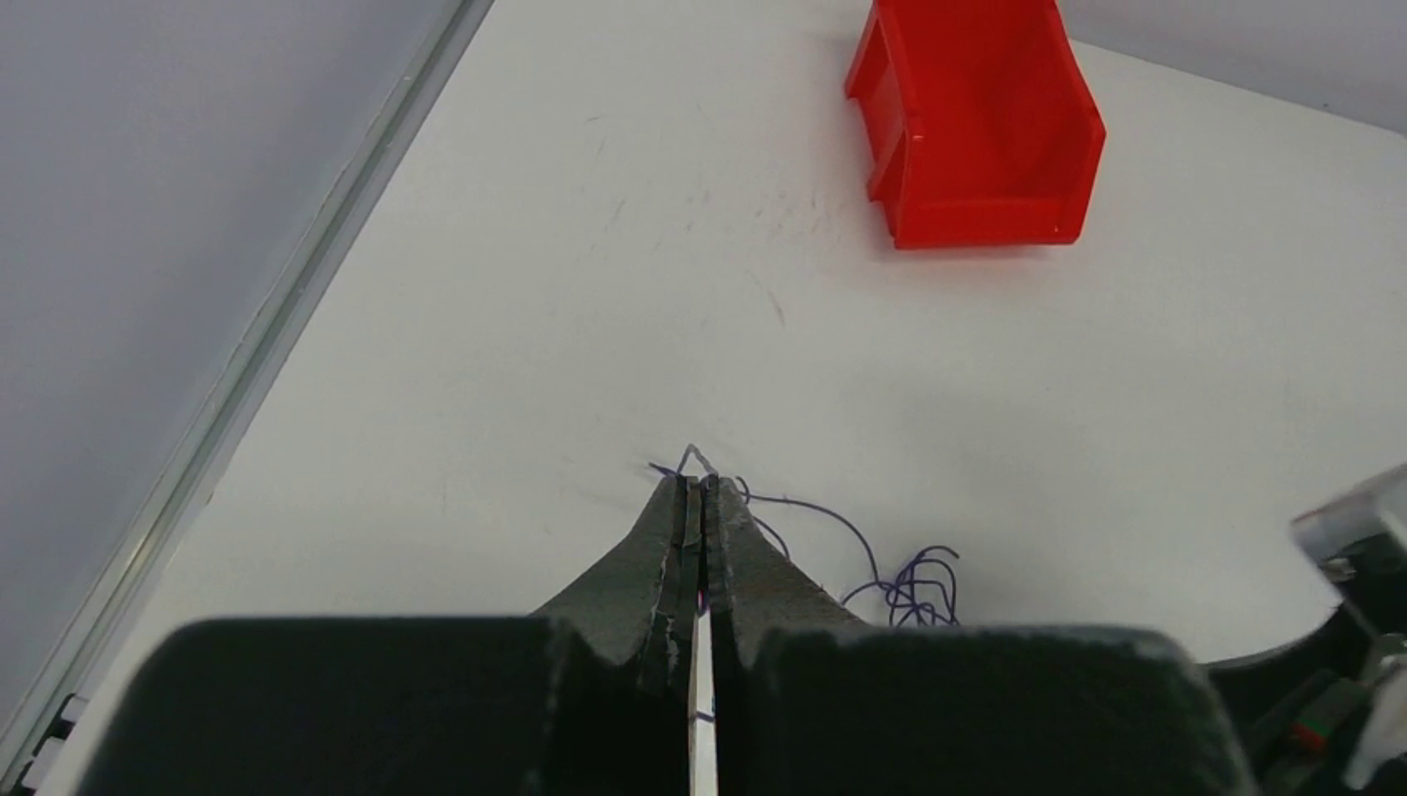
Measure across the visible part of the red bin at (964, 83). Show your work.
True size ≈ 14.4 cm
Edge pixels: (865, 124), (1102, 124)
Apparent size = 1102 − 865 = 237 px
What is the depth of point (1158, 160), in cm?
51.7
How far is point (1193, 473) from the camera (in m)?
0.420
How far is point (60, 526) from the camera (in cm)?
36.2
